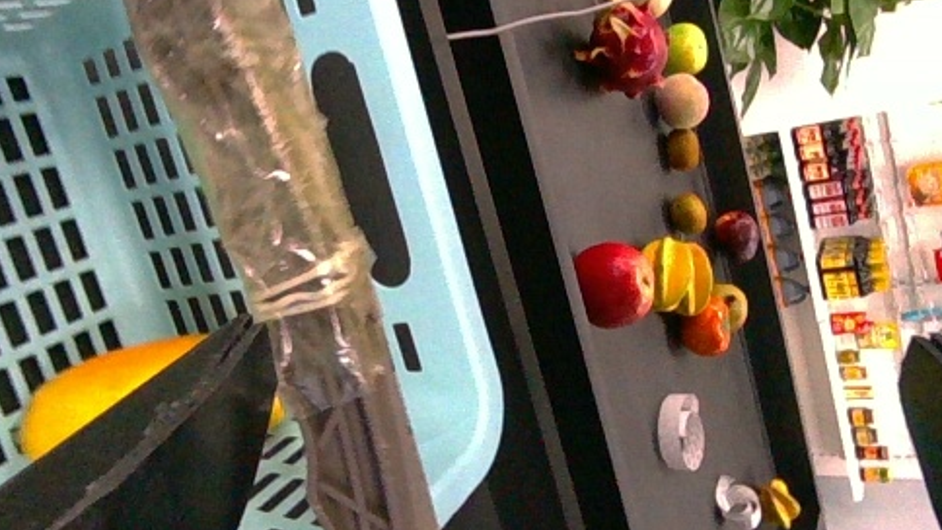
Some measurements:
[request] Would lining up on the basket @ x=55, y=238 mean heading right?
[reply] no
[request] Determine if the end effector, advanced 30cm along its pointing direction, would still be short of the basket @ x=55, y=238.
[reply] no
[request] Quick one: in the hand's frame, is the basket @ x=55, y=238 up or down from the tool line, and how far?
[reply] 13.9cm down
